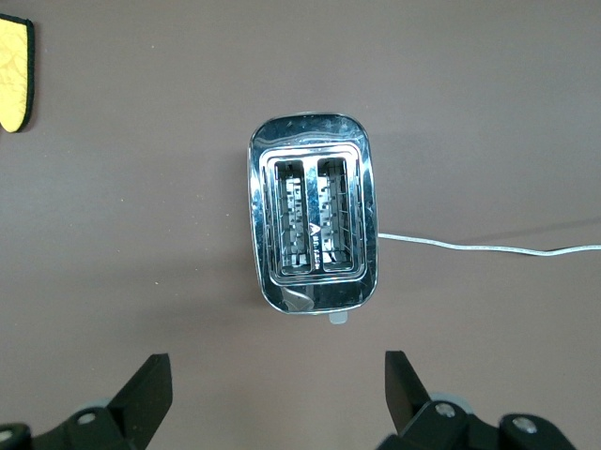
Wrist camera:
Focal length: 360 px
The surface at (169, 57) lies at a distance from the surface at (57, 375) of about five hundred eighty-four millimetres.
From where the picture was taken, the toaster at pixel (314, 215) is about four hundred forty-three millimetres away.
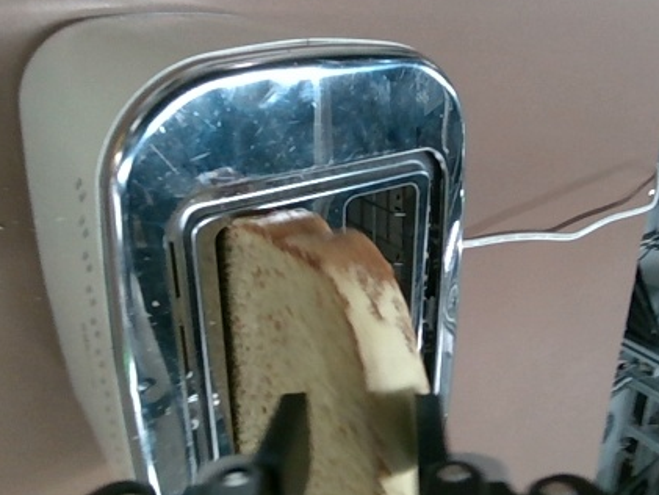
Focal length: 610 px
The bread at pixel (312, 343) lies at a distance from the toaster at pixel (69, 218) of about ninety-nine millimetres.
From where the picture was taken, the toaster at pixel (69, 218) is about two hundred nineteen millimetres away.
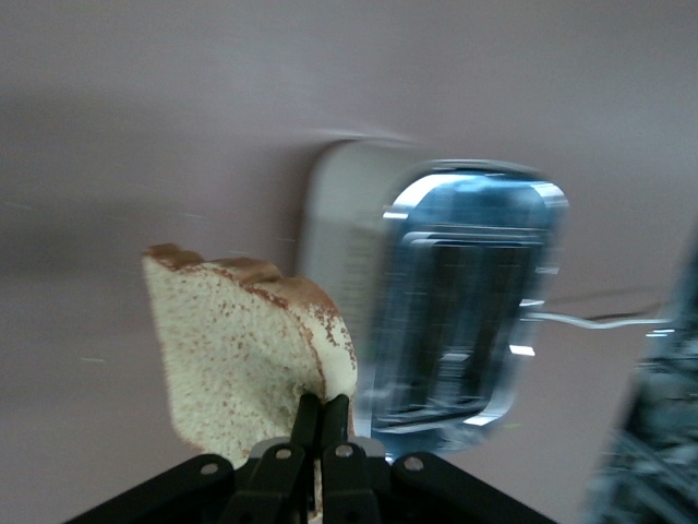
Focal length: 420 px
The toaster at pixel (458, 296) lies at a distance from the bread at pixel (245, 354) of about one hundred eighty-six millimetres.
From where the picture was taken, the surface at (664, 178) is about five hundred ninety-nine millimetres away.
